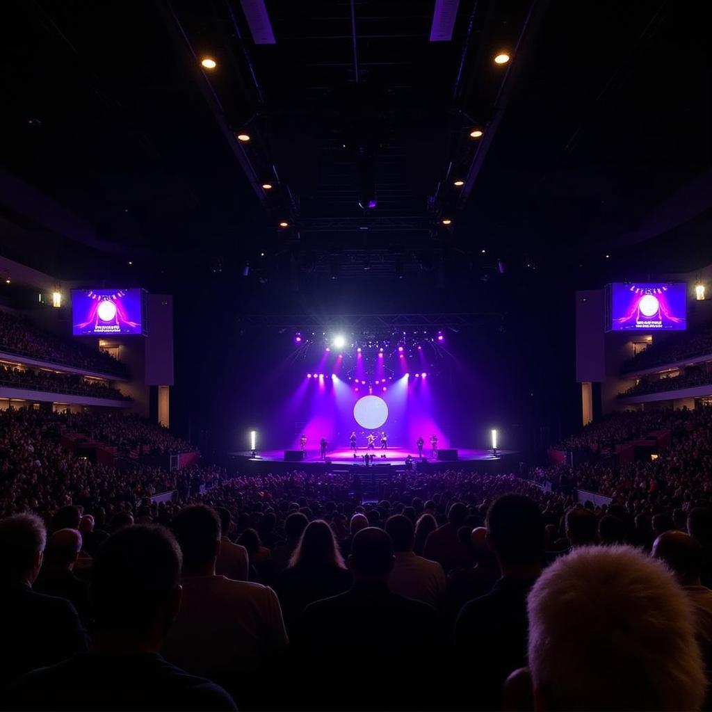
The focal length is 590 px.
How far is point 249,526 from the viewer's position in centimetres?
909

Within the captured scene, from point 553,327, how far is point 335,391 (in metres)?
14.1

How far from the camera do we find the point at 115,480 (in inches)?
766

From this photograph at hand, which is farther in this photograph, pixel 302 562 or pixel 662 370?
pixel 662 370

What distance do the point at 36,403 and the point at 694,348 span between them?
3359 centimetres

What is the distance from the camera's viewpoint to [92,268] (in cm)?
3472

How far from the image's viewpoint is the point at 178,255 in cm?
3347

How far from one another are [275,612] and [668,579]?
2447 mm

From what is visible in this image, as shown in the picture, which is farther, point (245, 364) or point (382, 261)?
point (245, 364)

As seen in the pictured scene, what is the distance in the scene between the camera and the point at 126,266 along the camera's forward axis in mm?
34469

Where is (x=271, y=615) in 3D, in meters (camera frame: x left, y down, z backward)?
(0.47, 1.43, -3.27)

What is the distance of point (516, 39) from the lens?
9.46 m

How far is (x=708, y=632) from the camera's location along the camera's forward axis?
3014mm

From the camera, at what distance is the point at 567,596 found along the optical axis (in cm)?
132

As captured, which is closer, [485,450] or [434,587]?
[434,587]

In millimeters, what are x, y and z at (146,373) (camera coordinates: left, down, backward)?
(12576, 1022, -35562)

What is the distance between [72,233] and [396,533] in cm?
2946

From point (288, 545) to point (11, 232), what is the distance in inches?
1199

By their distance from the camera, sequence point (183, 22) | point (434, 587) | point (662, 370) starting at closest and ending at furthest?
point (434, 587)
point (183, 22)
point (662, 370)

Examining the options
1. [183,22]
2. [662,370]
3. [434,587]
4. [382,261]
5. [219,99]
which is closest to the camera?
[434,587]

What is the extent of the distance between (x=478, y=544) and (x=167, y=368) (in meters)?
32.4

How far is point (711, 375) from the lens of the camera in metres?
26.1

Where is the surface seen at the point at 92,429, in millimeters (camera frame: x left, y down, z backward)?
(12728, 3538, -28594)
